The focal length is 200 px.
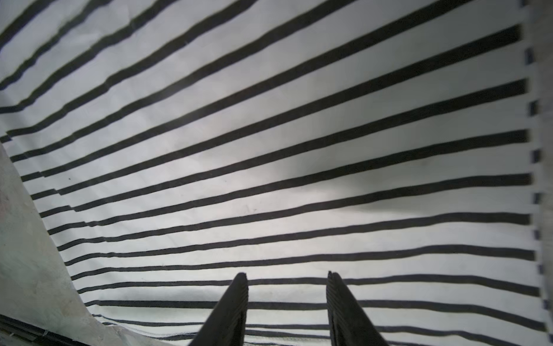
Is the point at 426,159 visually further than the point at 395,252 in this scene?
No

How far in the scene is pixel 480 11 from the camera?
0.237ft

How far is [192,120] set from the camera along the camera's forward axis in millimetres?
129

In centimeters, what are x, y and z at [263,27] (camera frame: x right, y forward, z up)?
(-0.6, 9.8, 6.7)

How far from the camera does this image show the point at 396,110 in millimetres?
92

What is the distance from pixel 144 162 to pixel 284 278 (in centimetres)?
13.4

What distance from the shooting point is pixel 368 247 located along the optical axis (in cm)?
12.2

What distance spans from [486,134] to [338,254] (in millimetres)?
97

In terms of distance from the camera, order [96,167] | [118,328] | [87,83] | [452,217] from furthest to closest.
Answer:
[118,328] → [96,167] → [87,83] → [452,217]

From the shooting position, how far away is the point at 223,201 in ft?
0.475

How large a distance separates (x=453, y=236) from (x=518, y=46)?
85 mm

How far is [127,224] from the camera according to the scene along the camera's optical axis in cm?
18.9

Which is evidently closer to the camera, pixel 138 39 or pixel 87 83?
pixel 138 39

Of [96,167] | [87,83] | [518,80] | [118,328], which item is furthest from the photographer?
[118,328]

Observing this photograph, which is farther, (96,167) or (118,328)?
(118,328)

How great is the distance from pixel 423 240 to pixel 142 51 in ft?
0.641

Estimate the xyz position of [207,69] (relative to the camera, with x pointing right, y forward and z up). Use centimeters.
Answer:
(-3.8, 11.5, 5.5)

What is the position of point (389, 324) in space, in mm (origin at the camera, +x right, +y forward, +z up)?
(80, 138, -100)

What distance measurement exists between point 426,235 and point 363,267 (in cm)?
4.2

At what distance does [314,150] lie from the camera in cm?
11.2

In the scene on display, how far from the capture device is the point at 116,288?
240 mm

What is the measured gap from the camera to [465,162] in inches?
3.57

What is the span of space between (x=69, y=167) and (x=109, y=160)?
0.176ft
